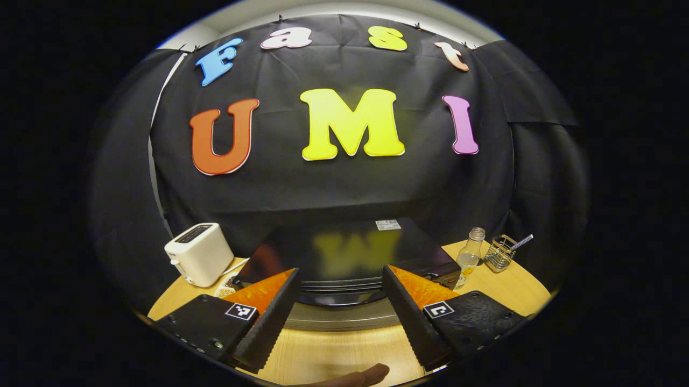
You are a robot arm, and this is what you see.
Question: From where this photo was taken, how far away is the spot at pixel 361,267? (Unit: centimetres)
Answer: Close to 21.5 centimetres.

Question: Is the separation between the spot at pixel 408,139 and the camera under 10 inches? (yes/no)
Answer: No.

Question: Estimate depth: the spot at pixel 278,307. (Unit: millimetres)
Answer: The camera is 79 millimetres from the spot at pixel 278,307.

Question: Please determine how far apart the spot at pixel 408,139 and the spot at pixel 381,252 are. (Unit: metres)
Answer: Around 0.464 metres.

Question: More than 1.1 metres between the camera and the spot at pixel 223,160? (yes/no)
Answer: No.

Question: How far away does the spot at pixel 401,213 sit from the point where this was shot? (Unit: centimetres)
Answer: I'd estimate 57.7 centimetres.

